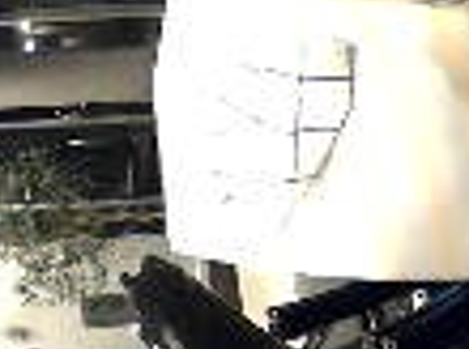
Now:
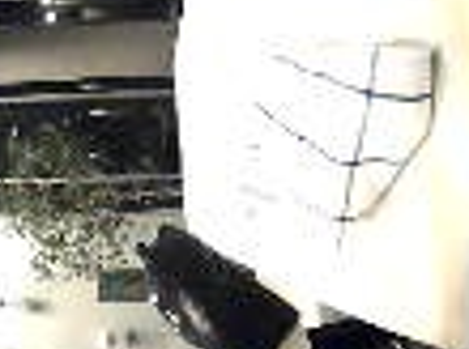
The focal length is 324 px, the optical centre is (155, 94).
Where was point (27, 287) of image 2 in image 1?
[11, 313]
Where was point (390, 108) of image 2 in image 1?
[319, 99]
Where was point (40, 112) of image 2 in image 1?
[20, 139]
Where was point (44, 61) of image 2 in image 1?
[24, 88]
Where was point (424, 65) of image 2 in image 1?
[343, 61]
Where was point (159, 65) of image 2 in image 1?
[138, 91]
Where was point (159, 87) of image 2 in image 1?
[138, 112]
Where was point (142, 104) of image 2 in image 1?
[122, 129]
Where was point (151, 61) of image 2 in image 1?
[130, 87]
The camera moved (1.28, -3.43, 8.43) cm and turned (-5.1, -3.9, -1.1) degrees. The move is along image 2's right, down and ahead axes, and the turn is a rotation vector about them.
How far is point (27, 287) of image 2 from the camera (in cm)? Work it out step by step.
Same point in image 1: (11, 313)
Lens distortion: too large to triangulate
Depth by eye ≈ 264.9 cm
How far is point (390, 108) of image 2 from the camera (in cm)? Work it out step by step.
Same point in image 1: (319, 99)
Lens distortion: too large to triangulate
Depth by eye ≈ 20.1 cm
